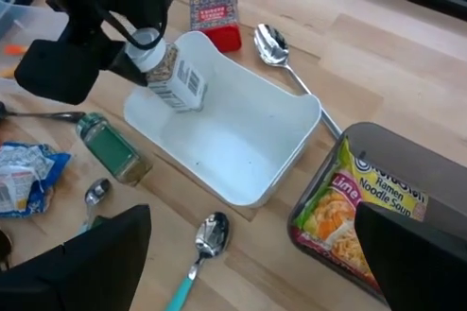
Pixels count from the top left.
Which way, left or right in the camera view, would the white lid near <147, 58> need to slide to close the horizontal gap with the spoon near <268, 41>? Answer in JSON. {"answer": "right"}
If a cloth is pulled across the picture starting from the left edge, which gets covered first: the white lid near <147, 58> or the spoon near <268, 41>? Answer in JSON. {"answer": "the white lid"}
